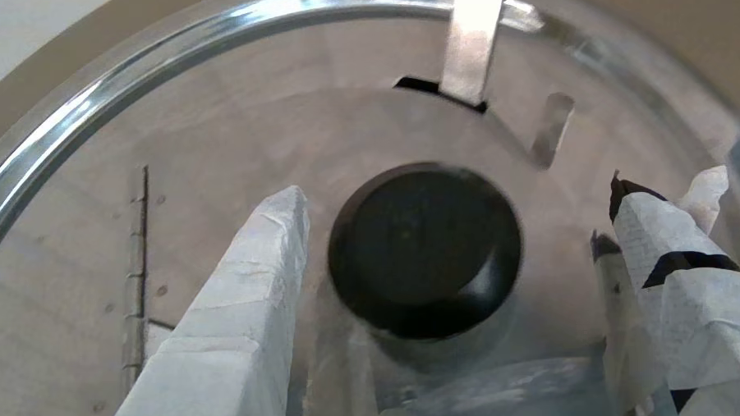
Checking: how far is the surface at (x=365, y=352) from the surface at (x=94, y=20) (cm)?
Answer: ~17.4 centimetres
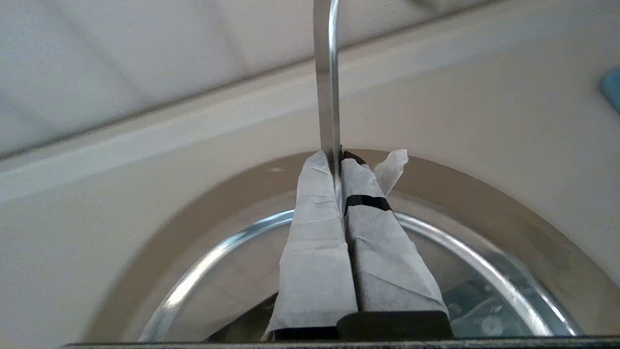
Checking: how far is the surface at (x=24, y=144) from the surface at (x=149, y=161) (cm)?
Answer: ~10.0 centimetres
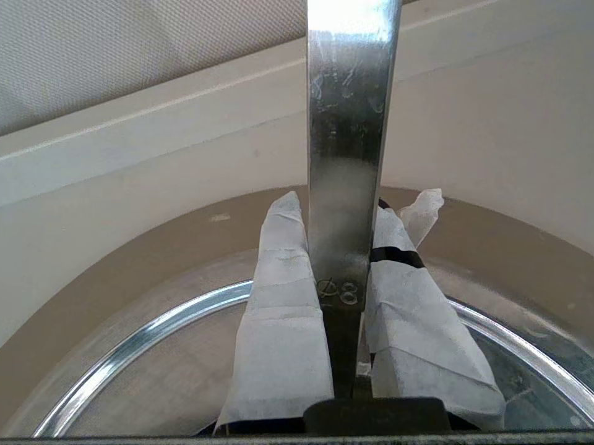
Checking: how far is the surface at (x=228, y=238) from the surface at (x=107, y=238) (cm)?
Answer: ~6.0 centimetres
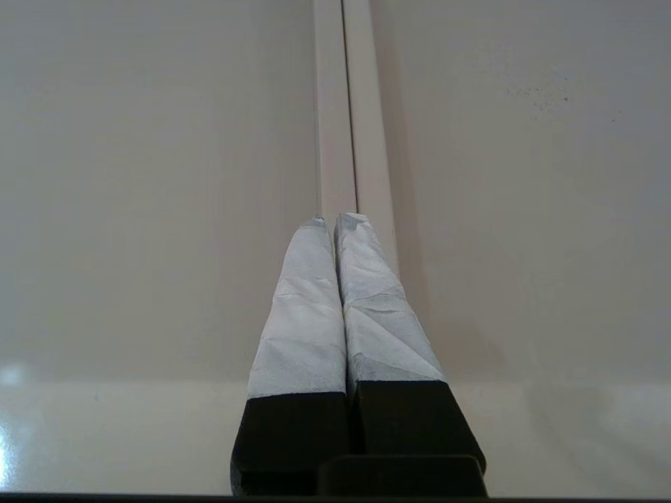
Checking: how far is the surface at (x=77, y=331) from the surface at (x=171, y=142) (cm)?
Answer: ~8.2 centimetres
